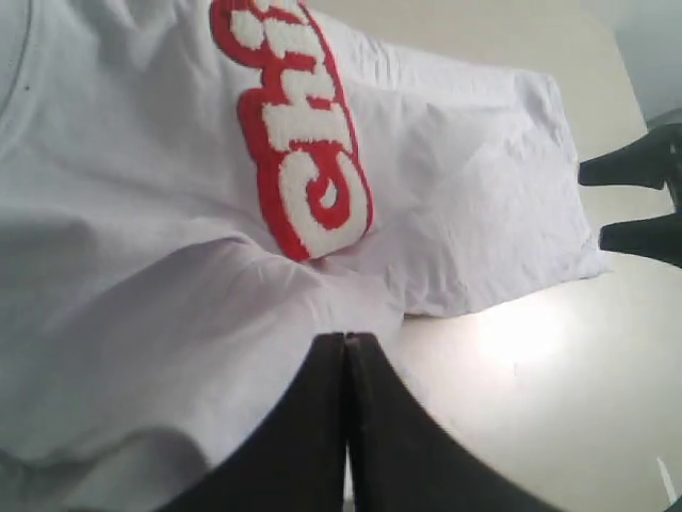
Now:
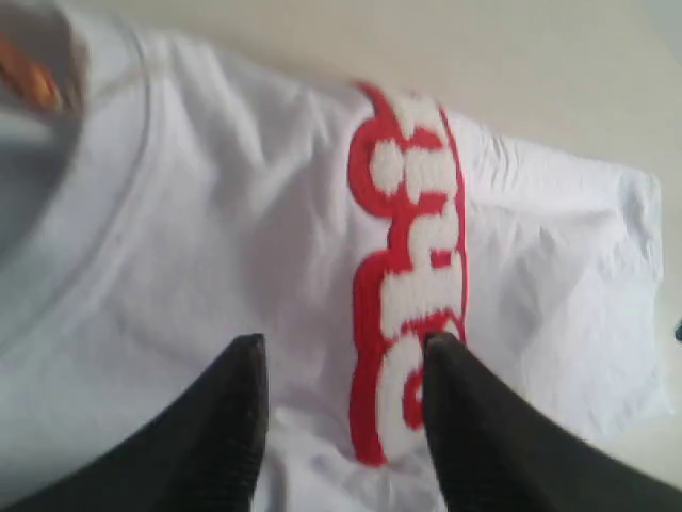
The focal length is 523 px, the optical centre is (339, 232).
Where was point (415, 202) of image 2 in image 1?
[280, 57]
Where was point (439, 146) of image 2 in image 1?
[298, 23]
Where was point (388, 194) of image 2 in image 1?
[253, 49]
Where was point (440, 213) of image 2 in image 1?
[311, 71]
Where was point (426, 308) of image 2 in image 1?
[312, 134]
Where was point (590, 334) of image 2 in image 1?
[514, 205]
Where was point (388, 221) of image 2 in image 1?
[258, 69]
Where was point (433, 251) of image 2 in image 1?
[309, 96]
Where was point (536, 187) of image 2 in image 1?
[421, 79]
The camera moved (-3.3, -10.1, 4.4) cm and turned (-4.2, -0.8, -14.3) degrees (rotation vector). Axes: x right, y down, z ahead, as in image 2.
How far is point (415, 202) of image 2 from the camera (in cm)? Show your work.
Match in image 1: (280, 57)
Lens distortion: small
Without the rotation = (280, 57) rotated by (4.2, 0.8, 14.3) degrees = (337, 5)
Shift in y = 5 - 202 = -197 px
Pixels from centre = 5 - 232 = -227 px
Depth = (focal length * move down - pixels from centre * move ahead) / shift = (523 * (-10.1) - (-227) * 4.4) / (-197) = (-5282.3 - (-998.8)) / (-197) = -4283.5 / (-197) = 21.7 cm
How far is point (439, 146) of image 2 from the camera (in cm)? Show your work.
Match in image 1: (298, 23)
Lens distortion: small
Without the rotation = (298, 23) rotated by (4.2, 0.8, 14.3) degrees = (364, -25)
Shift in y = -25 - 146 = -171 px
Pixels from centre = -25 - 232 = -257 px
Depth = (focal length * move down - pixels from centre * move ahead) / shift = (523 * (-10.1) - (-257) * 4.4) / (-171) = (-5282.3 - (-1130.8)) / (-171) = -4151.5 / (-171) = 24.3 cm
